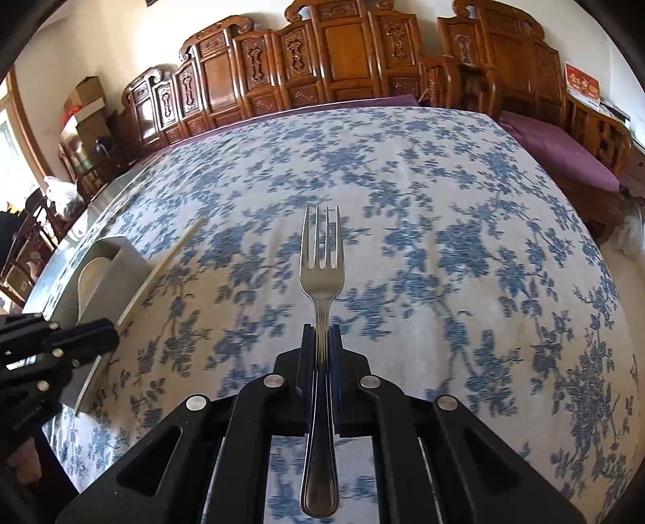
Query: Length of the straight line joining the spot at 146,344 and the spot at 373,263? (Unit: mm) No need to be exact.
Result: about 219 mm
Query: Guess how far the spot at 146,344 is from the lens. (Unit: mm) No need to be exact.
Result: about 184 mm
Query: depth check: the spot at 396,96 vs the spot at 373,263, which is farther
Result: the spot at 396,96
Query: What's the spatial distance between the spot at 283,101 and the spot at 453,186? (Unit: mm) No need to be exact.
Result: about 1153 mm
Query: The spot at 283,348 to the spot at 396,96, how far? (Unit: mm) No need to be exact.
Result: about 1158 mm
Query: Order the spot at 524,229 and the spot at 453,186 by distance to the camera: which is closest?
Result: the spot at 524,229
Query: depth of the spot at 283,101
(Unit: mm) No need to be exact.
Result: about 1031 mm
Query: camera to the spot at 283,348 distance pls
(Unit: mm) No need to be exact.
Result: about 163 mm
